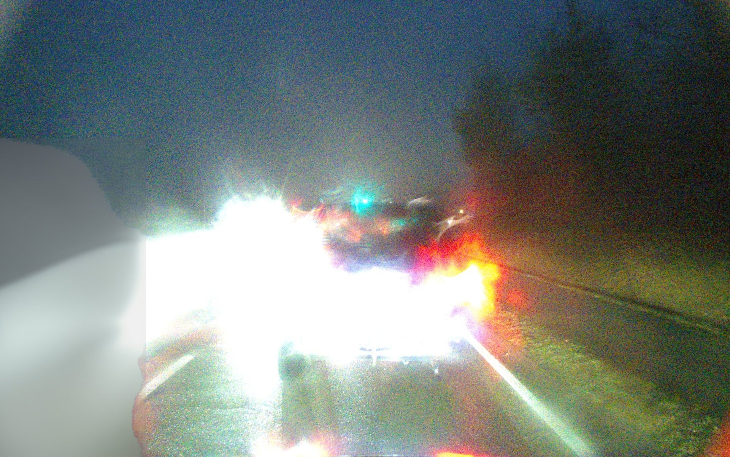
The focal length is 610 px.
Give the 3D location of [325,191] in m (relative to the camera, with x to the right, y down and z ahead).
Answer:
(-0.40, -0.28, 5.43)

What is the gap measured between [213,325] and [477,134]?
30399mm

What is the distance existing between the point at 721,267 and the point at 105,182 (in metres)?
26.6

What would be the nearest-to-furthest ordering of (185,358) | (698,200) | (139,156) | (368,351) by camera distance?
(368,351) < (185,358) < (698,200) < (139,156)

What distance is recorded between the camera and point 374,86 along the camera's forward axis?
17.4 ft

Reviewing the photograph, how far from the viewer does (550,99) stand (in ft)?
77.4

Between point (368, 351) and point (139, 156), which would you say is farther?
point (139, 156)

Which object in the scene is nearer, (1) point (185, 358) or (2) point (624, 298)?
(1) point (185, 358)

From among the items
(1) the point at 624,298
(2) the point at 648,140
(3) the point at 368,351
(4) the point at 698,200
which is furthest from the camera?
(2) the point at 648,140

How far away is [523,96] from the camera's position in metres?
25.9

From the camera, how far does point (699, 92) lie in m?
15.5

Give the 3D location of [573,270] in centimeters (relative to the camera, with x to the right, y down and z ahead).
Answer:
(645, 140, 1953)

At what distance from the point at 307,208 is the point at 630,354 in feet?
13.5

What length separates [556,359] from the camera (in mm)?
6562

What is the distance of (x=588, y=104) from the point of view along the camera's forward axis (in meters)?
24.1

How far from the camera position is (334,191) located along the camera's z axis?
5357mm

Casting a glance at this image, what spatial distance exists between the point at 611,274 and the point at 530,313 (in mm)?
8228

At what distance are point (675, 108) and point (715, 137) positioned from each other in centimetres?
253

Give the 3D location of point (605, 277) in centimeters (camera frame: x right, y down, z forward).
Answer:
(644, 137, 1684)

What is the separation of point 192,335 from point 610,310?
6851 mm

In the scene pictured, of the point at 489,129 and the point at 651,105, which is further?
the point at 489,129

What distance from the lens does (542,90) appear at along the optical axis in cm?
2352

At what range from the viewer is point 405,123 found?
5.24 metres
